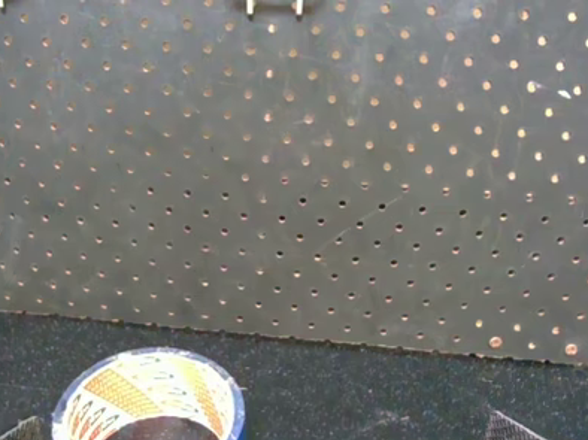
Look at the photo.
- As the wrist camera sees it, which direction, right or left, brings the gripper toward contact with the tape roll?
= left
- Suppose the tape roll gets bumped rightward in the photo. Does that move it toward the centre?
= yes
